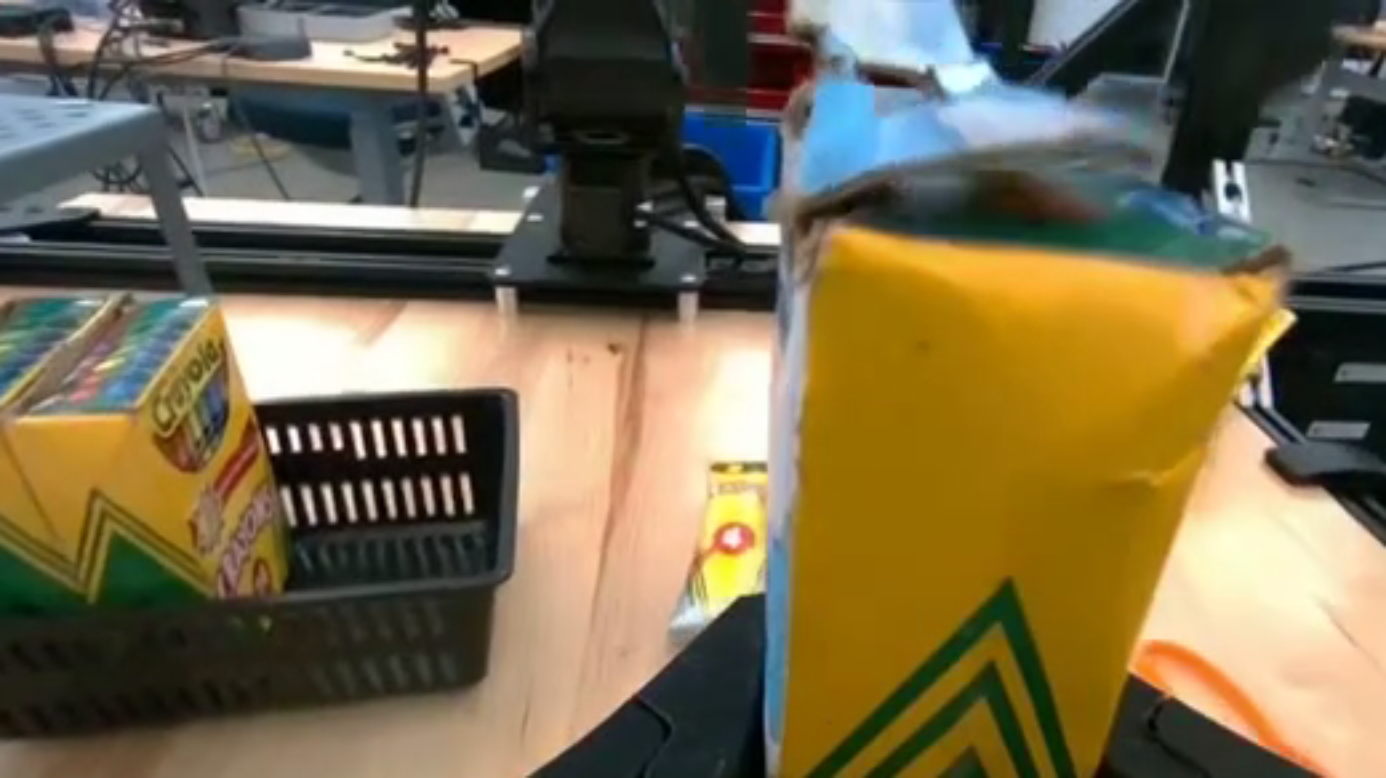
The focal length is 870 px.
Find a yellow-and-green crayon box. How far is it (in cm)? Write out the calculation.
Location: (105, 480)
Edges: (88, 324), (118, 602)
Apparent size = sqrt((118 - 88)^2 + (602 - 324)^2) = 280 px
Physical size: about 7.5 cm
Depth = focal length * physical size / apparent size = 870 * 7.5 / 280 = 23.3 cm
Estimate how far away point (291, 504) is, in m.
0.31
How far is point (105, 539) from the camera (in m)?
0.22
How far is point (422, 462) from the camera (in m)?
0.31
